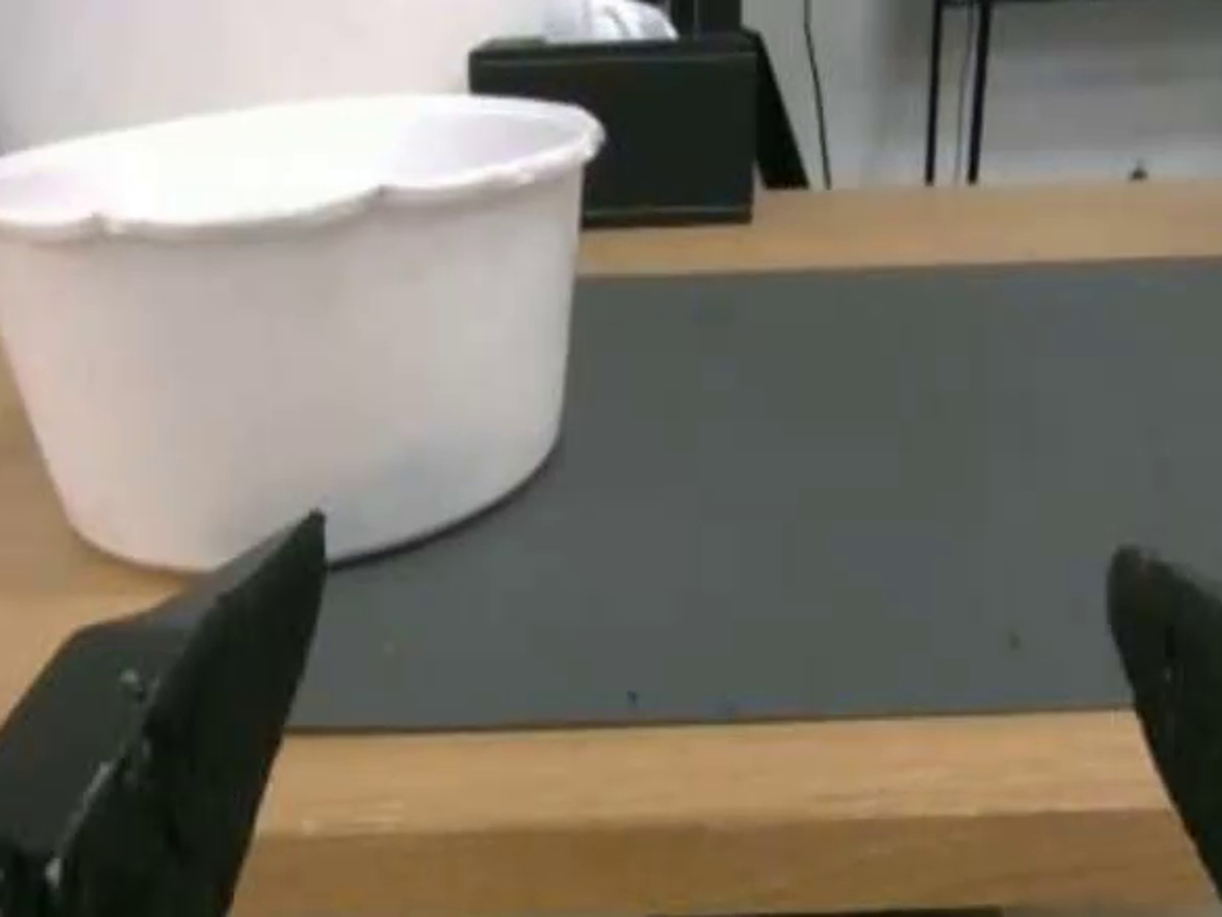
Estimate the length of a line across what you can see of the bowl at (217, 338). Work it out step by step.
Physical span ≈ 18.9 cm
Endpoints: (4, 355), (571, 311)
Apparent span = √((571 − 4)² + (355 − 311)²) = 569 px
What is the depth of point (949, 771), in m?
0.261
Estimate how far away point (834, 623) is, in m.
0.311
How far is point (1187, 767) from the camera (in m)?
0.110
